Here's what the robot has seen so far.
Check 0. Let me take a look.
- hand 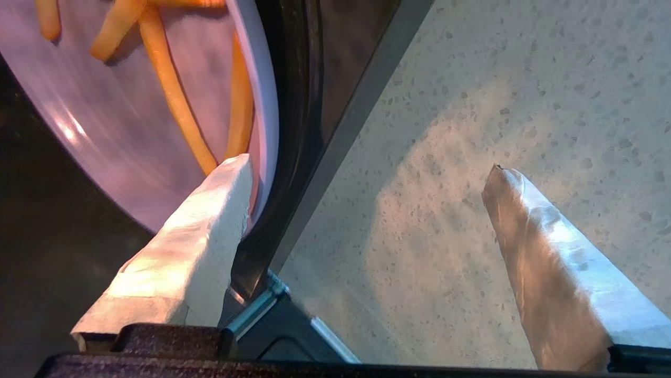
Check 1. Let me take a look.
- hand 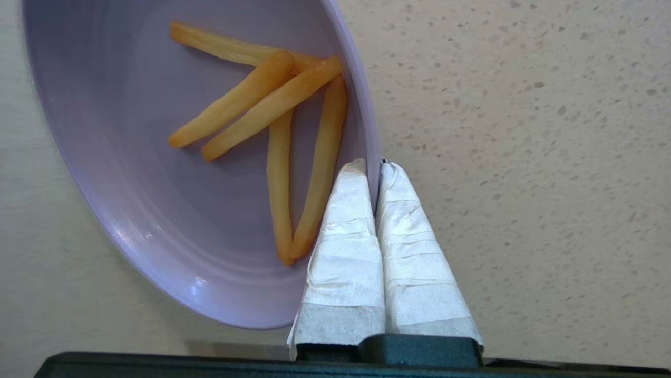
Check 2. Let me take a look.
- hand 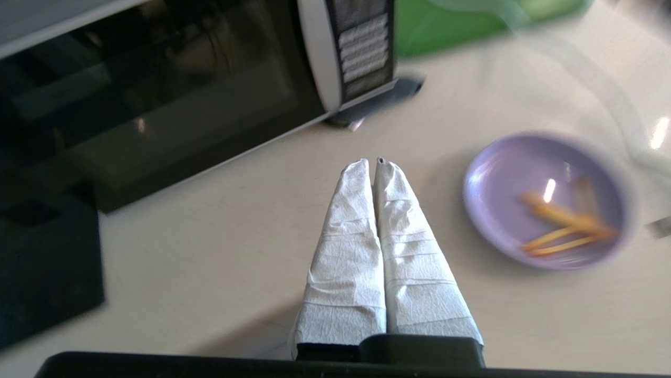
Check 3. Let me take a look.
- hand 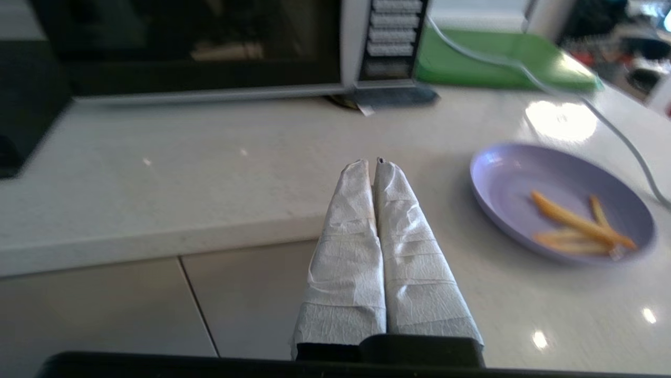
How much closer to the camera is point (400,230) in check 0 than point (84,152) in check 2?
18.9 centimeters
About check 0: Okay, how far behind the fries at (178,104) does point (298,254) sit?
9.2 centimeters
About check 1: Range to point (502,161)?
19.1 centimeters
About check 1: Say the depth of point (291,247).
17.5 centimeters
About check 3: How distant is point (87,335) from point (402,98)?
55.7 centimeters
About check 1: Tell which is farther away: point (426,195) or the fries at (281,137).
Point (426,195)
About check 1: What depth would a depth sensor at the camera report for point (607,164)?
18.6 centimeters
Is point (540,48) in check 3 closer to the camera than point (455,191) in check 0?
No
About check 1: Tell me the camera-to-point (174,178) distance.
20.0 centimeters
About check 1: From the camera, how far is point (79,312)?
26.2 centimeters
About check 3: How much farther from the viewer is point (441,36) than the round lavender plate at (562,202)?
35.5 centimeters
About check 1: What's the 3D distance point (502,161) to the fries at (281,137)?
12.4 centimeters
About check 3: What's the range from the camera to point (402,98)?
54.8 centimeters
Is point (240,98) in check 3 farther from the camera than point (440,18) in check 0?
Yes
